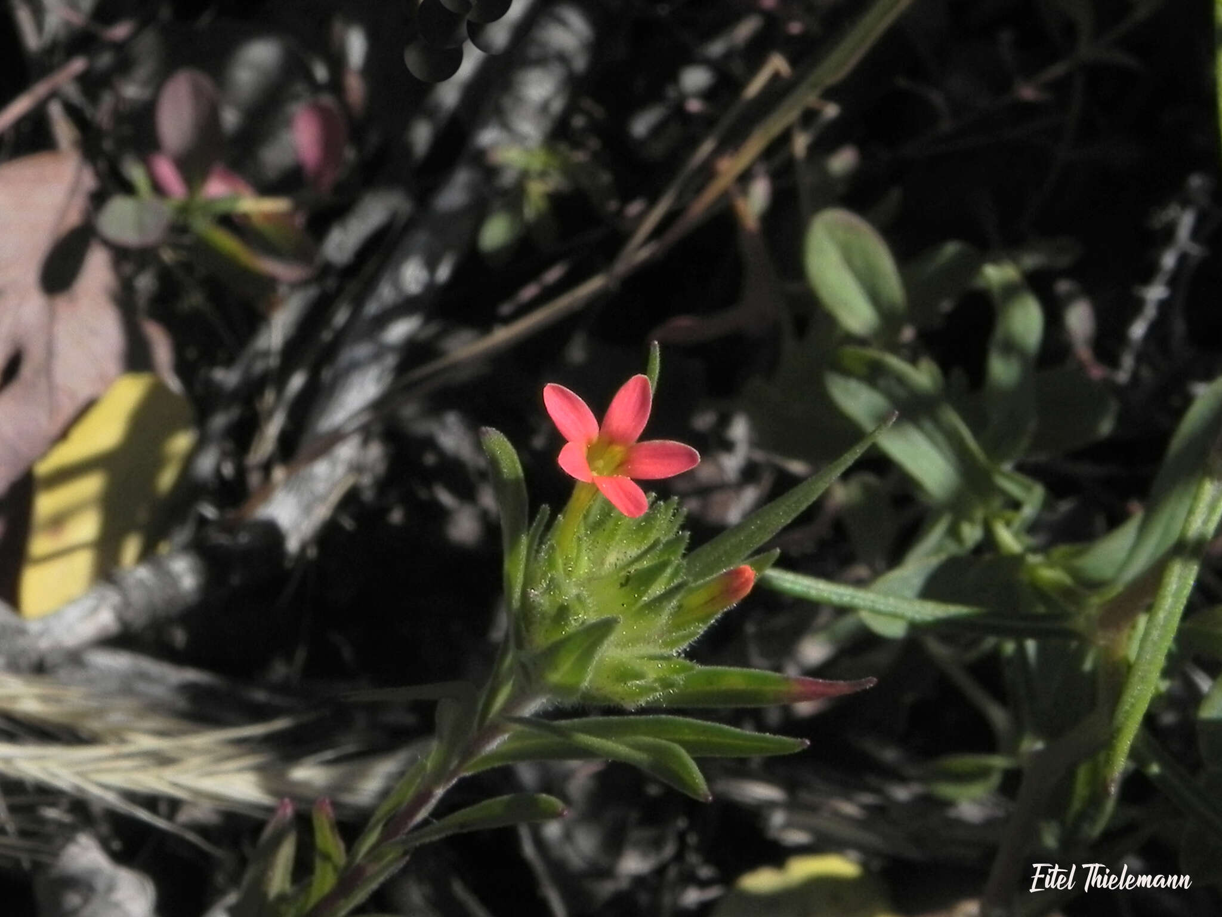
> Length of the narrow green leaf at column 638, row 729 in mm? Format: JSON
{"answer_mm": 26}
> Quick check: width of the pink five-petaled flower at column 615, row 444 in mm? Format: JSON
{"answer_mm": 11}
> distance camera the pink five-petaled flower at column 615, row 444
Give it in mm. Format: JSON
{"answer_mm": 143}
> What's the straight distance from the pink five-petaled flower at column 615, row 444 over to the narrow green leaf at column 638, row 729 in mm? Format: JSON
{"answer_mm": 22}
